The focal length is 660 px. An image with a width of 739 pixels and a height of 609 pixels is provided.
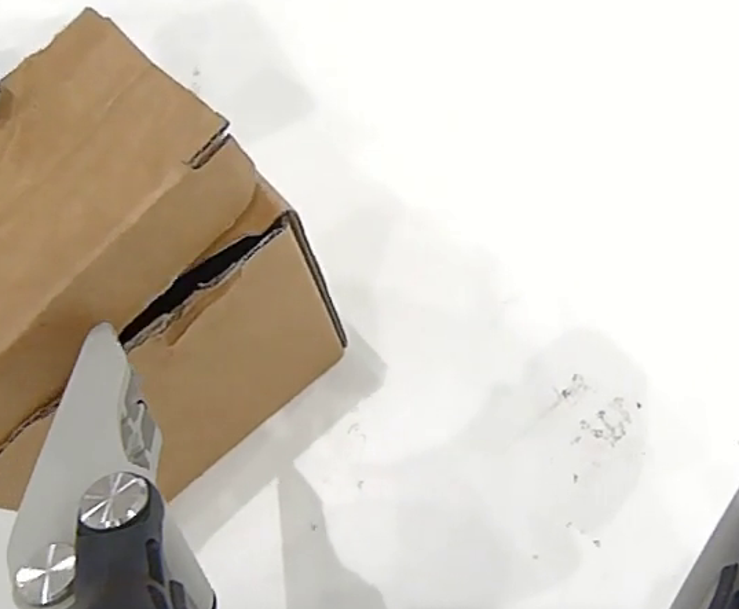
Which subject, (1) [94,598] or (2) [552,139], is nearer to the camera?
(1) [94,598]

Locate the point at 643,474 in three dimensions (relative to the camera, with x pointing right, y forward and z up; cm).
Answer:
(7.8, 18.8, -5.3)

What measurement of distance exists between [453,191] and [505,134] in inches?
1.24

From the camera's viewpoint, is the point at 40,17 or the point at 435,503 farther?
the point at 40,17

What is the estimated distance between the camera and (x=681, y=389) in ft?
0.642

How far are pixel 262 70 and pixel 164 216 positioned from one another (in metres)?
0.149

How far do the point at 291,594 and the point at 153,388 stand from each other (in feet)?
0.240

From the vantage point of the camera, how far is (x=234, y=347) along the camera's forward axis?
0.558ft

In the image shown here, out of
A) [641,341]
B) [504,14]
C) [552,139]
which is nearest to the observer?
[641,341]

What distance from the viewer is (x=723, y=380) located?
19.5 centimetres

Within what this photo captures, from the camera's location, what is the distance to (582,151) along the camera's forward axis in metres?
0.233

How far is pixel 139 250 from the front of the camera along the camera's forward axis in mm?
136

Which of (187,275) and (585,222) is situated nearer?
(187,275)

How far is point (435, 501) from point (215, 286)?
0.091m

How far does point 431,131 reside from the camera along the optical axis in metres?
0.245

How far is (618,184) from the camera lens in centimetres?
22.6

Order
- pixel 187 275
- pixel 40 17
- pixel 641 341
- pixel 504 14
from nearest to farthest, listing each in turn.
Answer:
pixel 187 275 → pixel 641 341 → pixel 504 14 → pixel 40 17

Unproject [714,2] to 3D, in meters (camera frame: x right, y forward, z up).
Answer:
(0.139, 0.253, 0.125)

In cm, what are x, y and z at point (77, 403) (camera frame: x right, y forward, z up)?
(-4.8, 11.6, -1.7)

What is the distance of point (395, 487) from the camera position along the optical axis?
19.7 centimetres

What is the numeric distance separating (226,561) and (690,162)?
0.657 ft

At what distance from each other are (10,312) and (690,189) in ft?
0.664

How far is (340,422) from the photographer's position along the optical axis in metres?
0.207
